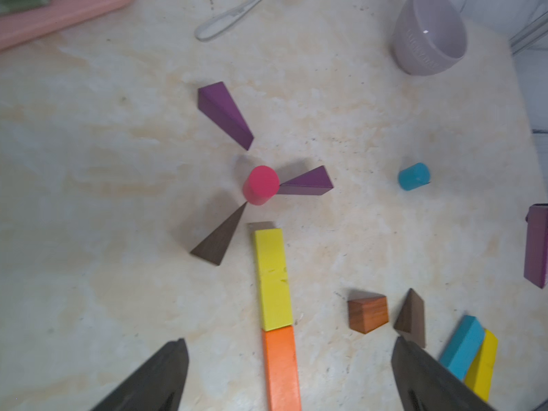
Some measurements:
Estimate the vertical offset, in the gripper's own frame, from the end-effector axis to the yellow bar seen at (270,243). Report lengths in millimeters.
Shift 35 millimeters down.
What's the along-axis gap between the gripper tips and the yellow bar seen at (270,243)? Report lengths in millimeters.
Estimated 128 millimeters.
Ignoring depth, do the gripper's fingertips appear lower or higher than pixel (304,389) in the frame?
The gripper's fingertips are higher in the frame.
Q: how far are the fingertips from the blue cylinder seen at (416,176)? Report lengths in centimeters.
About 28.8 centimeters.
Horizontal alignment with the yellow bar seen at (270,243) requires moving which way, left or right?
Going by the photo, left.
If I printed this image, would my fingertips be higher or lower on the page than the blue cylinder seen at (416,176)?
The fingertips are lower in the image.
